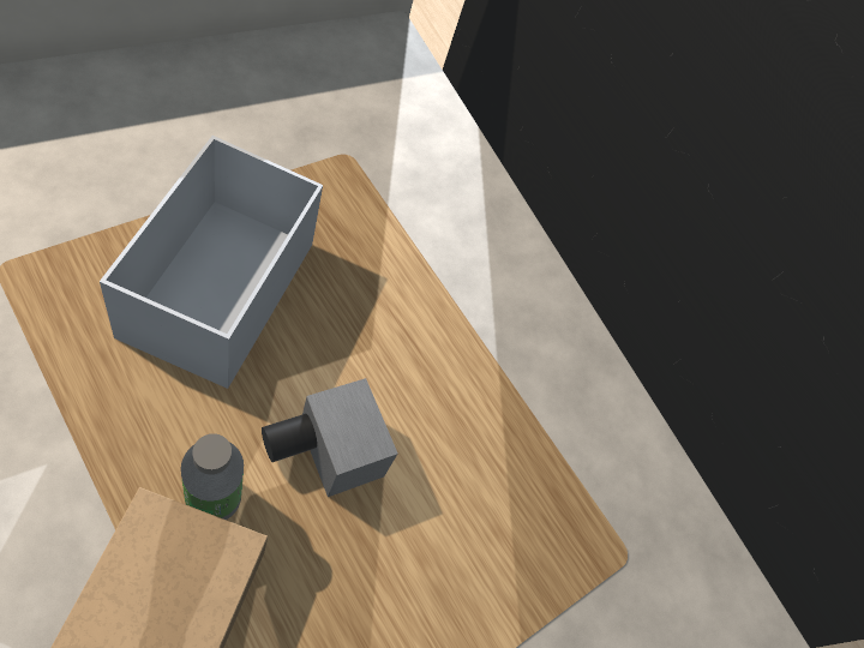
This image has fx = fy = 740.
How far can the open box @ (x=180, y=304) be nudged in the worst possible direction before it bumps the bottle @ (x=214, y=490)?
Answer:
0.086 m.
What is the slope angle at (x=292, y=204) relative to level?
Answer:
90 degrees.
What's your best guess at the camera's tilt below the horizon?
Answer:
57 degrees.
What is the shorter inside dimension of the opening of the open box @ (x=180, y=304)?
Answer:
0.118 m.
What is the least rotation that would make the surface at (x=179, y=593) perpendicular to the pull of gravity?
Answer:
0 degrees.
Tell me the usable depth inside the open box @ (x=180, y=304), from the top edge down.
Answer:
0.104 m.
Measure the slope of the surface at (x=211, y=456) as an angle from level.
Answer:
0 degrees.
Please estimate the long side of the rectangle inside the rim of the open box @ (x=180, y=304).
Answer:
0.197 m.
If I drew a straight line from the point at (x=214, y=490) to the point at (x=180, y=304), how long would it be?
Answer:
0.249 m.
